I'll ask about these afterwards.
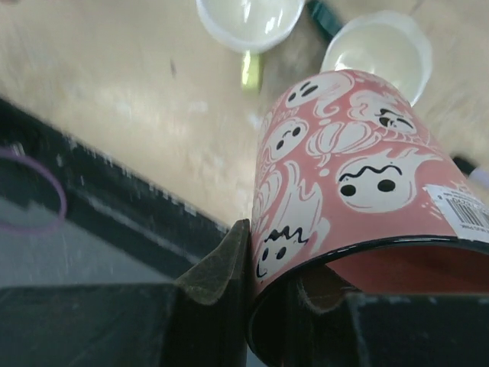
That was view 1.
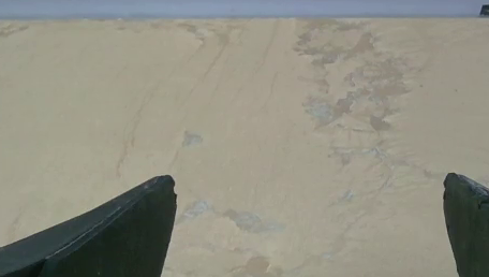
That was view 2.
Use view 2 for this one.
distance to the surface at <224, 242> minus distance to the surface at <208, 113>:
-8.9 cm
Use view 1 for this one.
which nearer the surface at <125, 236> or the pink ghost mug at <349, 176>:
the pink ghost mug at <349, 176>
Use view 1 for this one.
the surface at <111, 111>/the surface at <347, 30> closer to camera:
the surface at <347, 30>
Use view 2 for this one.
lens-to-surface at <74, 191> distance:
36.0 cm
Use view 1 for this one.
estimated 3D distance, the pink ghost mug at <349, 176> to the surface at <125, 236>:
42.2 cm
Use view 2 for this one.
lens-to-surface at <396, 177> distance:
34.1 cm
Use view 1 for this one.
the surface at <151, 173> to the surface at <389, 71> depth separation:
16.6 cm
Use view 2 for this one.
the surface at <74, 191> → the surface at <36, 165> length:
4.5 cm
